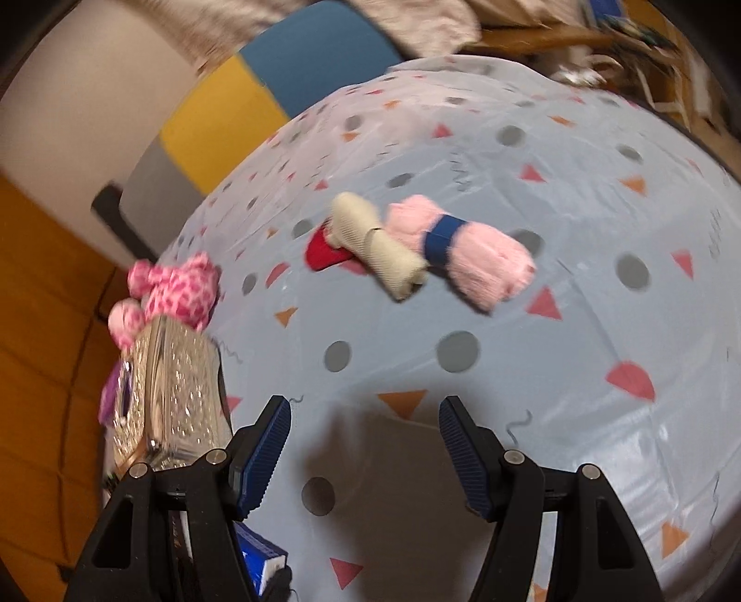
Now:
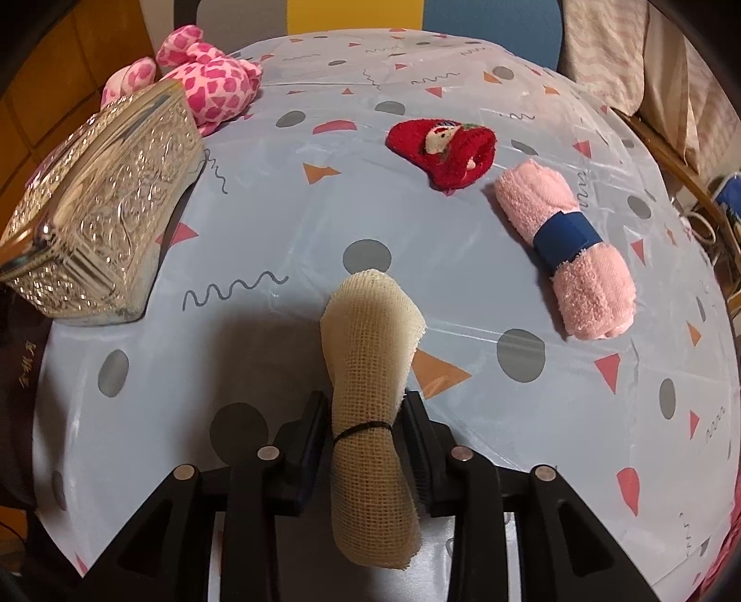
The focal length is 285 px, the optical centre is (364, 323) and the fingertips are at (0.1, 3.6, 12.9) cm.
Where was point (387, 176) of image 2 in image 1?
[324, 290]
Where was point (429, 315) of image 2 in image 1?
[385, 369]
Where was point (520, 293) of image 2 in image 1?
[437, 308]
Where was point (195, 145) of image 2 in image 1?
[203, 343]
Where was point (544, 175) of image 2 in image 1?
[403, 211]
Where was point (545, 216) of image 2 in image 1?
[419, 244]
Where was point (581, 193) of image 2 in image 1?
[460, 176]
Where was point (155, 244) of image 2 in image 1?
[220, 417]
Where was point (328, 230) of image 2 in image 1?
[309, 353]
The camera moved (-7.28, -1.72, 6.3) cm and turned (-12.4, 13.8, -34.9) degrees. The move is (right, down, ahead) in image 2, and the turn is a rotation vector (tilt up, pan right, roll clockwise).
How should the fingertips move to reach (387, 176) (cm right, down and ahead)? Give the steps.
Same point in image 1: (324, 290)
Lens distortion: noticeable, but triangulation still works here
Without the rotation = (324, 290) rotated by (12.4, -13.8, 34.9) degrees = (300, 183)
Shift in x = 300 - 387 = -87 px
Pixels from centre = 300 - 364 = -64 px
Depth = (focal length · move right - pixels from centre · move ahead) / shift = (285 · (-7.28) - (-64) · 6.3) / (-87) = (-2074.8 - (-403.2)) / (-87) = -1671.6 / (-87) = 19.2 cm
Right of the camera ≈ 1.7 cm
Down from the camera ≈ -11.0 cm
From the fingertips = (right, down, depth) - fingertips = (1.7, -11.0, 19.2) - (0.1, 3.6, 12.9) = (1.6, -14.6, 6.3) cm
Between the fingers? no
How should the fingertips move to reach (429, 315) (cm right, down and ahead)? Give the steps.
Same point in image 1: (385, 369)
Lens distortion: small
Without the rotation = (385, 369) rotated by (12.4, -13.8, 34.9) degrees = (308, 294)
Shift in x = 308 - 429 = -121 px
Pixels from centre = 308 - 364 = -56 px
Depth = (focal length · move right - pixels from centre · move ahead) / shift = (285 · (-7.28) - (-56) · 6.3) / (-121) = (-2074.8 - (-352.8)) / (-121) = -1722 / (-121) = 14.2 cm
Right of the camera = (x - centre x) · depth / focal length = (429 - 364) · 14.2 / 285 = 3.2 cm
Down from the camera = (y - centre y) · depth / focal length = (315 - 323) · 14.2 / 285 = -0.4 cm
From the fingertips = (right, down, depth) - fingertips = (3.2, -0.4, 14.2) - (0.1, 3.6, 12.9) = (3.1, -4.0, 1.3) cm
Between the fingers? no
